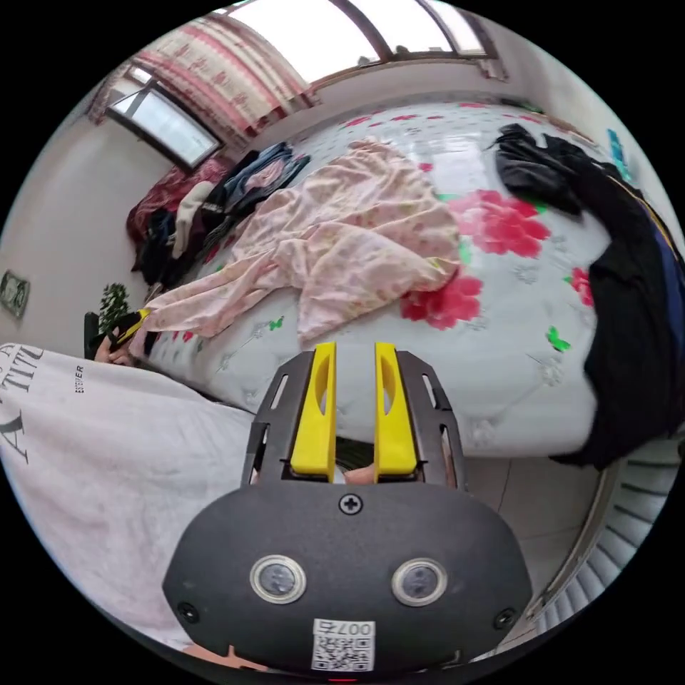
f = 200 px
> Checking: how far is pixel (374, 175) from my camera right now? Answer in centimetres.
42.0 centimetres
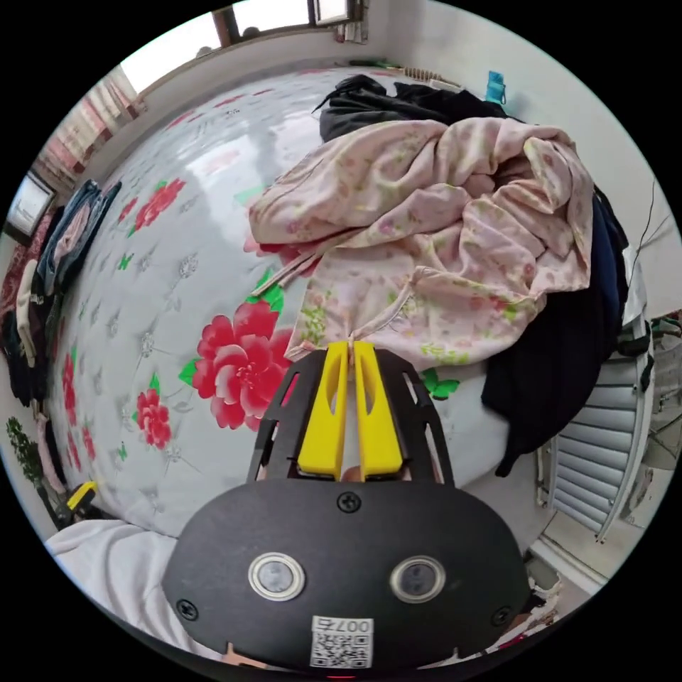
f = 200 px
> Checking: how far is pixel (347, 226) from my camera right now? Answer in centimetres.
12.9 centimetres
